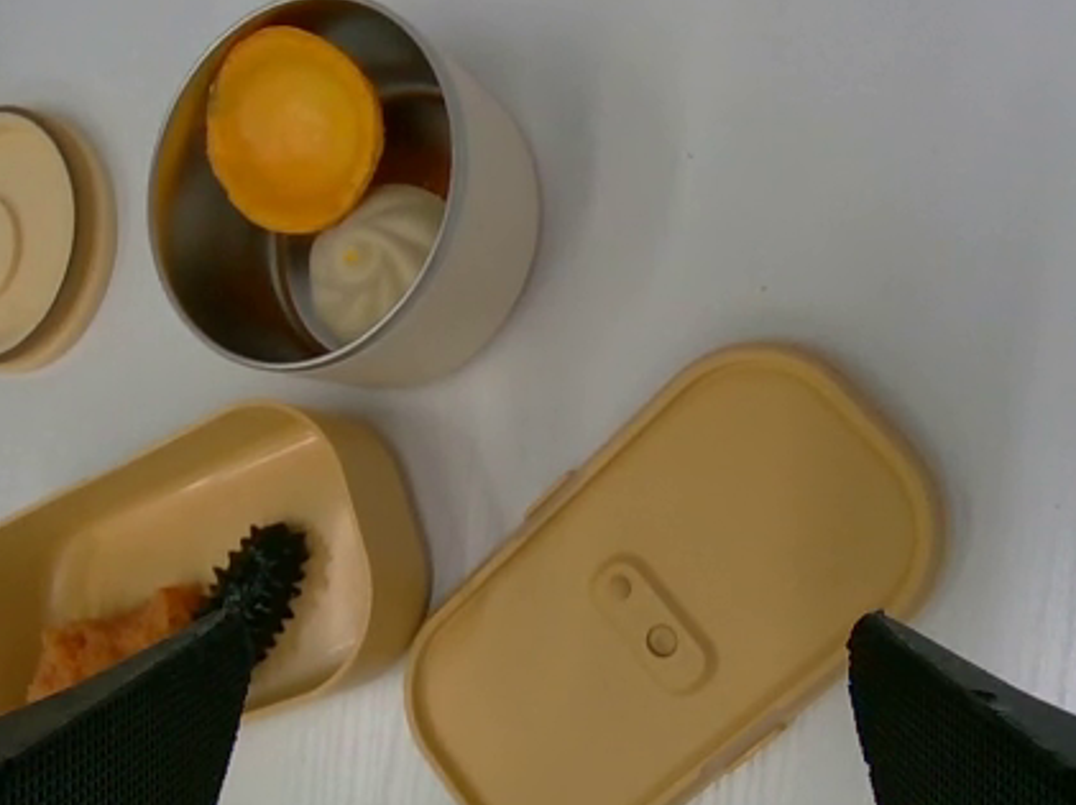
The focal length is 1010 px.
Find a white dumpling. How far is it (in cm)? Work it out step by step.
Location: (366, 256)
Edges: (315, 311), (433, 194)
Size in pixels = sqrt((433 - 315)^2 + (311 - 194)^2) = 166 px
Physical size ≈ 5.5 cm
Depth = focal length * physical size / size in pixels = 1010 * 5.5 / 166 = 33.5 cm
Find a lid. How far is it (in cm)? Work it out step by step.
Location: (673, 601)
Edges: (459, 800), (874, 420)
Size in pixels = sqrt((874 - 459)^2 + (800 - 420)^2) = 563 px
Physical size ≈ 18.3 cm
Depth = focal length * physical size / size in pixels = 1010 * 18.3 / 563 = 32.8 cm
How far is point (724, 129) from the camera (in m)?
0.31
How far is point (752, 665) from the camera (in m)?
0.30
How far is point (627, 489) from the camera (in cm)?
31.7
